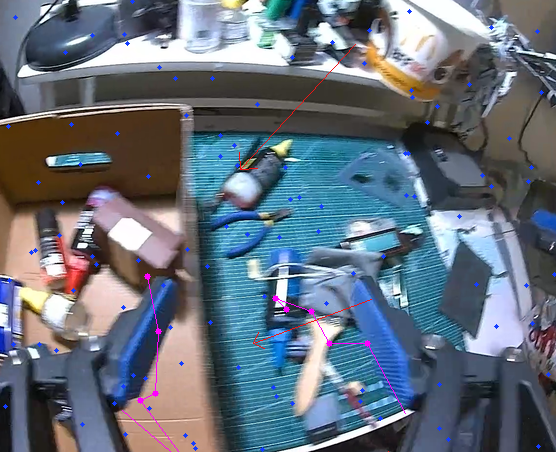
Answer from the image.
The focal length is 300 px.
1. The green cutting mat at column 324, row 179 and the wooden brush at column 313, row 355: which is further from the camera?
the green cutting mat
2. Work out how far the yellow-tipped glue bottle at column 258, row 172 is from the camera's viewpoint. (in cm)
37.8 cm
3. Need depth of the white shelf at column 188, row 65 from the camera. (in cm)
30.6 cm
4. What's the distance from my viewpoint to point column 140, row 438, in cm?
23.5 cm
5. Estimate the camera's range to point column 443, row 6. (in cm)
32.1 cm
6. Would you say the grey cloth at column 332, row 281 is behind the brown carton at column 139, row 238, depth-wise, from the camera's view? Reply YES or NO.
YES
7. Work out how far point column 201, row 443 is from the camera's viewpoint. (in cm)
25.0 cm
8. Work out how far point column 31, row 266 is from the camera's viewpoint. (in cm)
27.9 cm
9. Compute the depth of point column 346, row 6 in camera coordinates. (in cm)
27.2 cm
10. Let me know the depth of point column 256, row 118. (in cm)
47.8 cm
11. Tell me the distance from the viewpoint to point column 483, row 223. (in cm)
50.1 cm
